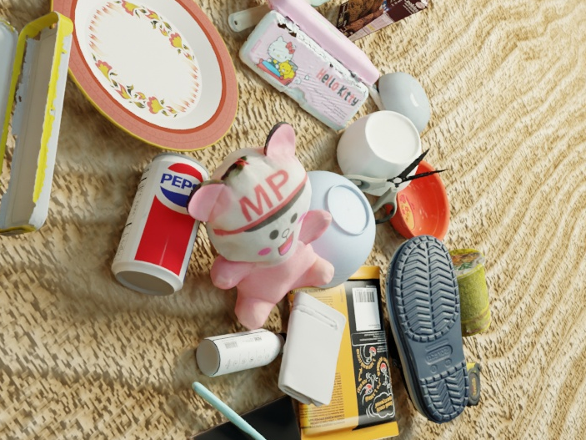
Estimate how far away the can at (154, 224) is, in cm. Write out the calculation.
Endpoints: (182, 154), (142, 292)
Physical span ≈ 14.4 cm
Apparent span = sqrt((182 - 142)^2 + (292 - 154)^2) = 144 px
Focal length ≈ 760 px
Depth = focal length * physical span / apparent span = 760 * 14.4 / 144 = 76.0 cm
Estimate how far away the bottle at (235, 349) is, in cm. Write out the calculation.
Endpoints: (195, 359), (283, 344)
Physical span ≈ 9.8 cm
Apparent span = sqrt((283 - 195)^2 + (359 - 344)^2) = 89 px
Depth = focal length * physical span / apparent span = 760 * 9.8 / 89 = 83.7 cm
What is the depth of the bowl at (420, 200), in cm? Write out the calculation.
Endpoints: (442, 178), (397, 233)
Physical span ≈ 10.4 cm
Apparent span = sqrt((442 - 397)^2 + (233 - 178)^2) = 71 px
Depth = focal length * physical span / apparent span = 760 * 10.4 / 71 = 111.3 cm
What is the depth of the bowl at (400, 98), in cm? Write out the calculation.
Endpoints: (377, 80), (431, 113)
Physical span ≈ 9.5 cm
Apparent span = sqrt((431 - 377)^2 + (113 - 80)^2) = 63 px
Depth = focal length * physical span / apparent span = 760 * 9.5 / 63 = 114.6 cm
